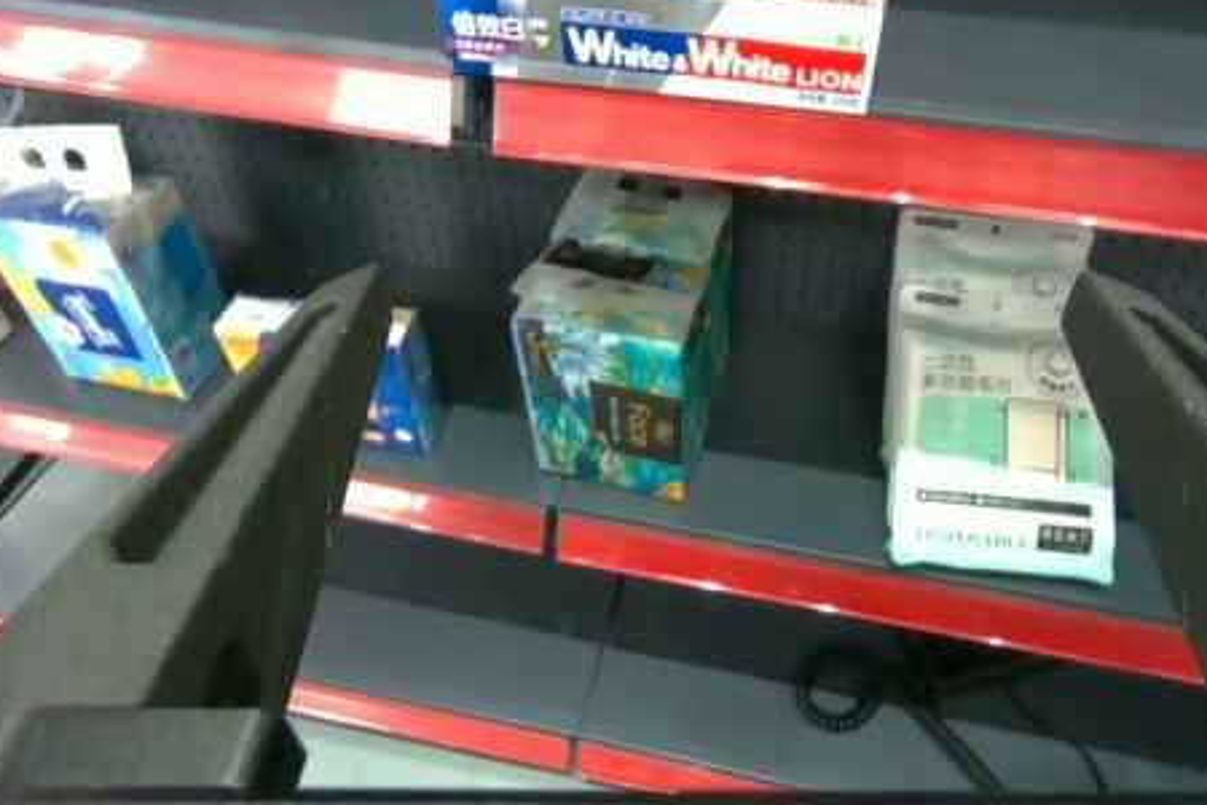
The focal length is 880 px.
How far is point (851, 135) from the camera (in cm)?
44.4
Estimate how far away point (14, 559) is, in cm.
111.2
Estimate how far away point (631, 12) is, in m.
0.431
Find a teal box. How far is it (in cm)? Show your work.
Location: (97, 256)
Edges: (58, 183), (189, 392)
Size in pixels = sqrt((189 - 58)**2 + (392 - 183)**2) = 247 px
Real size ~ 20.2 cm
Depth = focal length * real size / size in pixels = 880 * 20.2 / 247 = 72.0 cm
